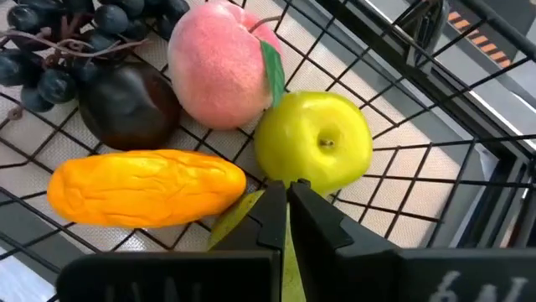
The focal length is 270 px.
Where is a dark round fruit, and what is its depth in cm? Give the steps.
Location: (129, 106)
Opposite edges: (91, 132), (171, 88)
Apparent span = sqrt((171 - 91)^2 + (132 - 88)^2) = 91 px
True span ≈ 5.3 cm
Distance from the camera = focal length * true span / apparent span = 270 * 5.3 / 91 = 15.7 cm
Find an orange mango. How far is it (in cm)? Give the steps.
Location: (135, 189)
Opposite edges: (48, 188), (244, 188)
Apparent span = 244 - 48 = 196 px
True span ≈ 10.8 cm
Distance from the camera = focal length * true span / apparent span = 270 * 10.8 / 196 = 14.9 cm
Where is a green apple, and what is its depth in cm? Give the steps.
Location: (313, 138)
Opposite edges: (258, 125), (371, 155)
Apparent span = sqrt((371 - 258)^2 + (155 - 125)^2) = 117 px
True span ≈ 7.3 cm
Distance from the camera = focal length * true span / apparent span = 270 * 7.3 / 117 = 16.8 cm
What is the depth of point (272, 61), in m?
0.153
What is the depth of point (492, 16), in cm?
12.4
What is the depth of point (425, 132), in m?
0.249
